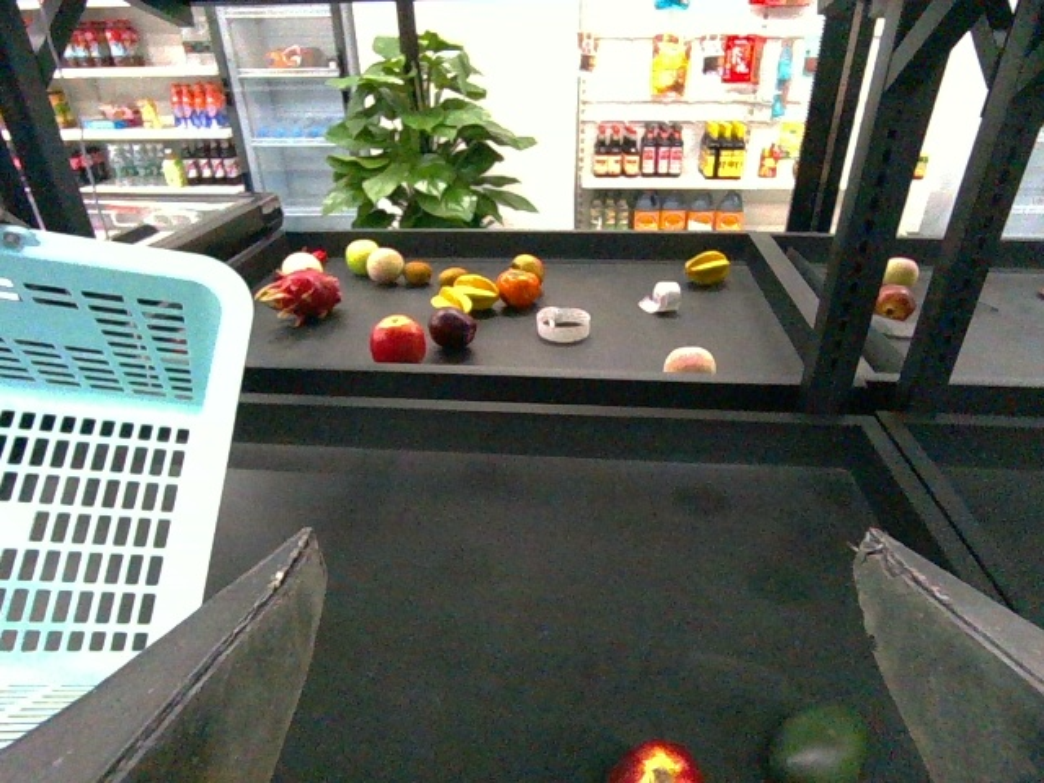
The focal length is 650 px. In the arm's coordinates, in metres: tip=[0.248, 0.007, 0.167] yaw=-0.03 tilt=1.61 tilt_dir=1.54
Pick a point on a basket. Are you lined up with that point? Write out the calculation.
Basket: at (124, 338)
Where the gripper would land if lowered vertically: below the image
Offset right in the image ~ -0.269 m
Offset up in the image ~ 0.308 m
Image right, in the arm's axes = (cos(yaw), sin(yaw)) = (cos(-0.03), sin(-0.03)) = (1.000, -0.030)
Image up, in the arm's axes = (-sin(yaw), cos(yaw)) = (0.030, 1.000)
Move = offset right * image right + offset up * image up = -0.269 * (1.000, -0.030) + 0.308 * (0.030, 1.000) = (-0.260, 0.316) m
Goal = tip + move = (0.248, 0.007) + (-0.260, 0.316) = (-0.012, 0.323) m
Length of the move = sqrt((-0.260)**2 + 0.316**2) = 0.409 m
Lined up (within 0.02 m)? 0.409 >= 0.02, so no
